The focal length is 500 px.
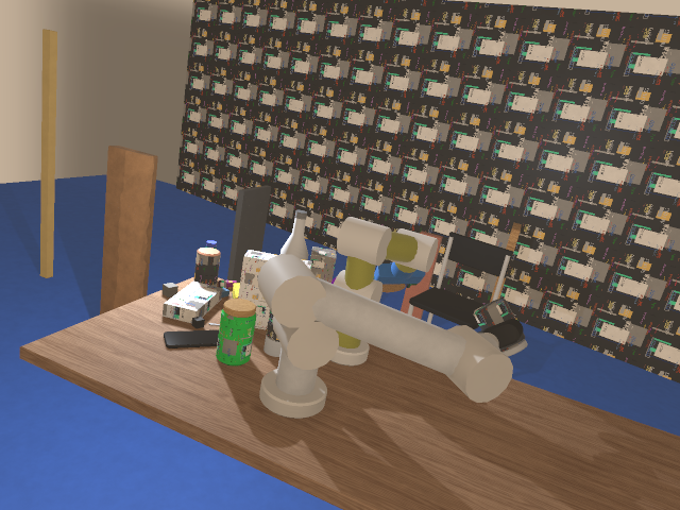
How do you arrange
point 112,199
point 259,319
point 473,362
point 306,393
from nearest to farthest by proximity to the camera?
point 473,362 → point 306,393 → point 259,319 → point 112,199

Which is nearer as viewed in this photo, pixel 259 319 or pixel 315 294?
pixel 315 294

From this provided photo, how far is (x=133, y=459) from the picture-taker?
6.646ft

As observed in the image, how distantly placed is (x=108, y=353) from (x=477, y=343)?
2.498ft

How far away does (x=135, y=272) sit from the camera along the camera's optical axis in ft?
8.485

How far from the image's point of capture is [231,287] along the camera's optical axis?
4.906 ft

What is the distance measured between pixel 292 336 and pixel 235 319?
20.7 cm

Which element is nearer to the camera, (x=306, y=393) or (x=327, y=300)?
(x=327, y=300)

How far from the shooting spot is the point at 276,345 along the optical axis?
117.0cm

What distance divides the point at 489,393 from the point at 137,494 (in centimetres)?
153.7

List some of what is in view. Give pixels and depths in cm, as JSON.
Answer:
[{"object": "can", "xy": [207, 266], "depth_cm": 140.9}, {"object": "phone", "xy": [190, 339], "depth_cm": 116.5}, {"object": "box", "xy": [192, 302], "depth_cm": 128.8}, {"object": "jar", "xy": [236, 332], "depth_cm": 107.4}]

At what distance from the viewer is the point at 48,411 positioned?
219.5 centimetres

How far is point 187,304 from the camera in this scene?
4.170 ft

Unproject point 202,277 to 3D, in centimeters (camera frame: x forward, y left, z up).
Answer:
(141.9, 39.1, -6.5)

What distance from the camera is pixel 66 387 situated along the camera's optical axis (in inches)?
93.49

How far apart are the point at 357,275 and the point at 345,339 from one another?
0.170m

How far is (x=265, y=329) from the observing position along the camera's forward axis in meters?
1.297

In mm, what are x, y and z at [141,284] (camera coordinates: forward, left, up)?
(2613, 1038, -153)
